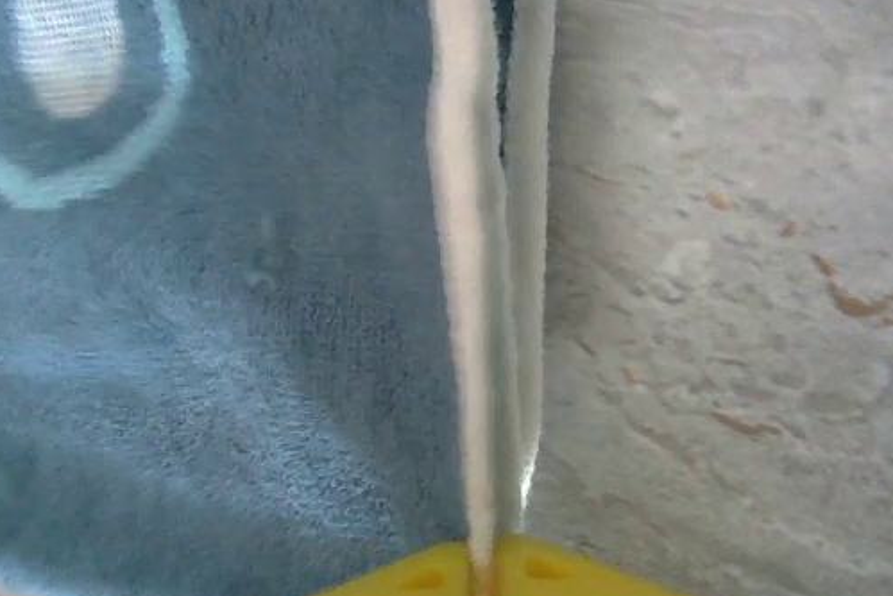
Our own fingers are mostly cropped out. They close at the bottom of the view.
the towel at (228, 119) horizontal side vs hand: left
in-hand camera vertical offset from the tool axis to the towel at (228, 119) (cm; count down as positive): -5.2
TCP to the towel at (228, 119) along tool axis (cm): 4.5
